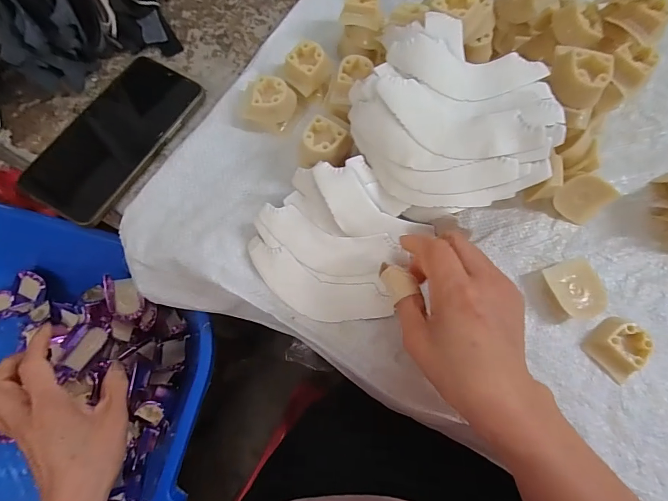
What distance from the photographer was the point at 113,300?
0.421m

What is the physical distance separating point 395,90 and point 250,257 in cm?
16.6

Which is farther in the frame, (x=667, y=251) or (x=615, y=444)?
(x=667, y=251)

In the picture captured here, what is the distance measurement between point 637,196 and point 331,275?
29.1 centimetres

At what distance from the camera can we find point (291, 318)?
0.967 feet

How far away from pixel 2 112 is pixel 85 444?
0.303 m

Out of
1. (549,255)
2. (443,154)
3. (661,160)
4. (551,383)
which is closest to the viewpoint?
(443,154)

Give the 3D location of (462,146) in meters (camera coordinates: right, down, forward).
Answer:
(0.088, -0.071, 0.253)

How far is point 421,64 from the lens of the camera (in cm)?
26.2

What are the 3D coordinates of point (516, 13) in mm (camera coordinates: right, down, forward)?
(151, -196, 304)

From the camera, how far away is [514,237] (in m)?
0.317

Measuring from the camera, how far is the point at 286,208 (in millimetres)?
285

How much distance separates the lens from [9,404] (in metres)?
0.276

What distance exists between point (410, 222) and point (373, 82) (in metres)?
0.104

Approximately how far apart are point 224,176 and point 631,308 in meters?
0.360

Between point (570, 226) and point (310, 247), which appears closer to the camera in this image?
point (310, 247)

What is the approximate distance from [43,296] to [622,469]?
2.105 feet

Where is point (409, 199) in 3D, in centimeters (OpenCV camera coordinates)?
(5.5, -3.7, 26.7)

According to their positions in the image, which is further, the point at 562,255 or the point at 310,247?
the point at 562,255

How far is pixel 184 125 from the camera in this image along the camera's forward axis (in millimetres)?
338

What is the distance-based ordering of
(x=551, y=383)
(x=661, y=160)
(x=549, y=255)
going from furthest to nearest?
(x=661, y=160), (x=549, y=255), (x=551, y=383)

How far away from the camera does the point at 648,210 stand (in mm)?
331

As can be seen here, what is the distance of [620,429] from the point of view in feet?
0.907
